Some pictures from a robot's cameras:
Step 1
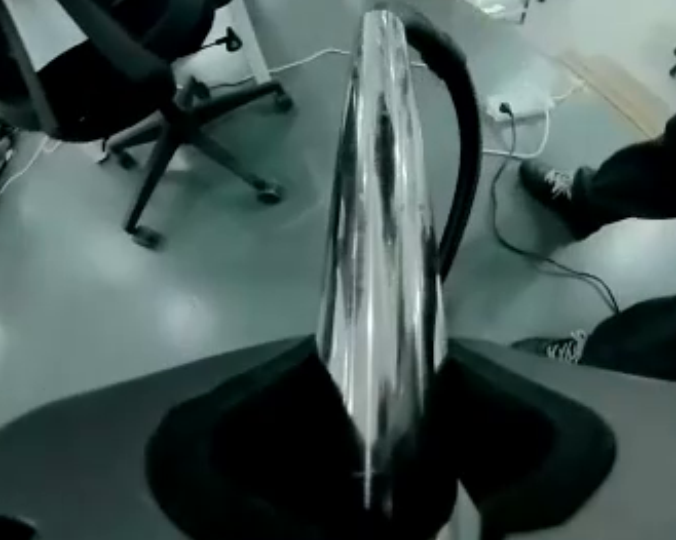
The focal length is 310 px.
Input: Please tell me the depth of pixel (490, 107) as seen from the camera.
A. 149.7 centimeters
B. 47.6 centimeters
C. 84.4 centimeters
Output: C.
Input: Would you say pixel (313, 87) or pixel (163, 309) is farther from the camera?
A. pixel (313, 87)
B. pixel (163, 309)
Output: A.
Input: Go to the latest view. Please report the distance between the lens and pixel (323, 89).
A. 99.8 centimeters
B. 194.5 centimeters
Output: A.
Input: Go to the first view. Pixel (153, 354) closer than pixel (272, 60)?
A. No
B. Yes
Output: B.
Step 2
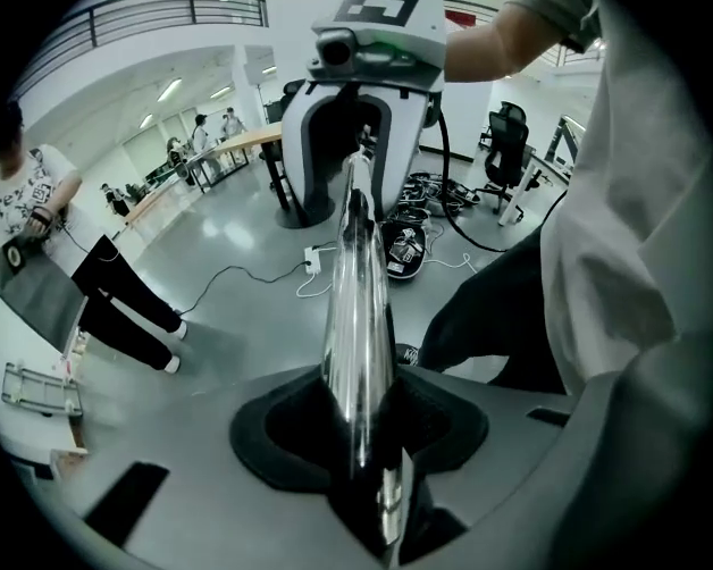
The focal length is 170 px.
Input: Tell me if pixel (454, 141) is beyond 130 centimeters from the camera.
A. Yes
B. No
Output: A.
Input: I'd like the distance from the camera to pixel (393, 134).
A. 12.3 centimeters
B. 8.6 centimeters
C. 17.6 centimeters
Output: B.
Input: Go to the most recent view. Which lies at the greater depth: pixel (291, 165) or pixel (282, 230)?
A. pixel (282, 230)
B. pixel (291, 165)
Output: A.
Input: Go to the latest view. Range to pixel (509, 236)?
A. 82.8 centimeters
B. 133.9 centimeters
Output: B.
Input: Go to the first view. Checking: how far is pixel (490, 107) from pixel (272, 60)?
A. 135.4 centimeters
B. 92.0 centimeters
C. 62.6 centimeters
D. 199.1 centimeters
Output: B.
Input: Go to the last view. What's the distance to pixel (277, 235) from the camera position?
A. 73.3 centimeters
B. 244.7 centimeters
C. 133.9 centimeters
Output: C.
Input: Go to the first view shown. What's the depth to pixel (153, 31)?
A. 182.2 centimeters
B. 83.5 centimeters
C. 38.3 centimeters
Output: C.
